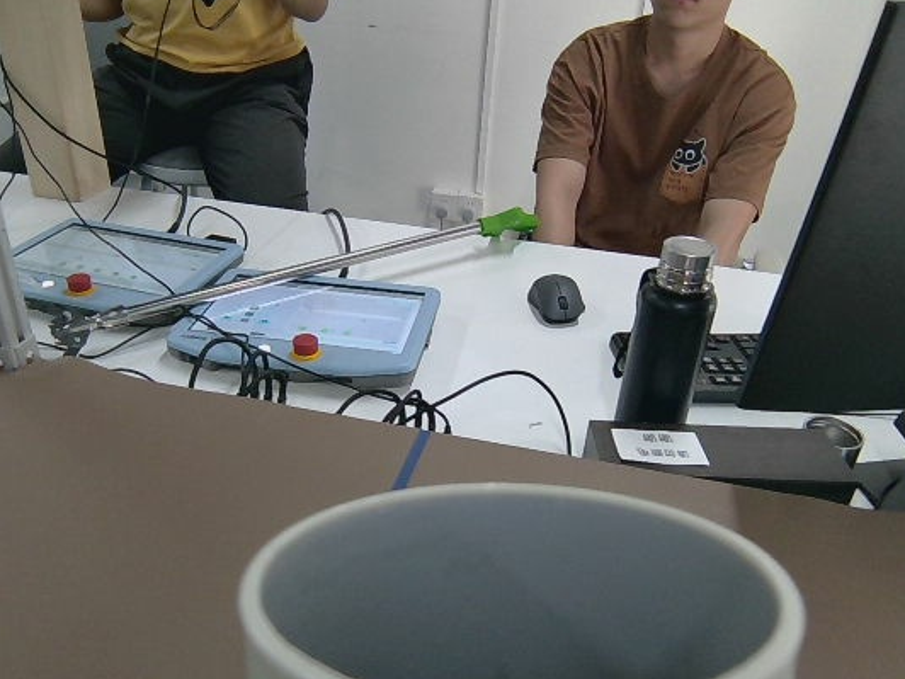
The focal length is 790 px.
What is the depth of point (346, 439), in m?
0.65
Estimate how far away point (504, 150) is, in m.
2.47
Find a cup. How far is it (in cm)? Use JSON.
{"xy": [461, 635], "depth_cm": 15.6}
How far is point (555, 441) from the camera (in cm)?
83.4
